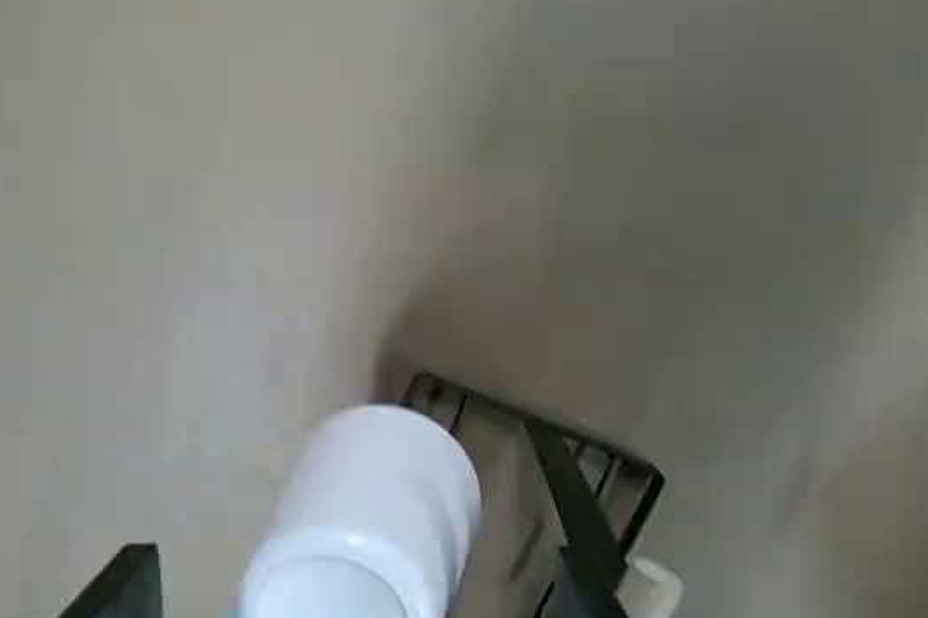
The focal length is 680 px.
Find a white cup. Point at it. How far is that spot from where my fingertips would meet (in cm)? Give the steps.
Where the fingertips would meet: pixel (362, 559), depth ~ 15.6 cm
White cup: pixel (357, 564), depth ~ 17.0 cm
Ahead = object depth - fingertip depth = 17.0 - 15.6 = 1.4 cm
Right of the fingertips ~ -0.2 cm
Down from the fingertips ~ 0.6 cm
Straight-line distance = sqrt(ahead**2 + right**2 + down**2) = sqrt(1.4**2 + (-0.2)**2 + 0.6**2) = 1.5 cm
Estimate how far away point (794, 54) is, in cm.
31.3
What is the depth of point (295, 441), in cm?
34.9
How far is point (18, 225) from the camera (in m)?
0.339
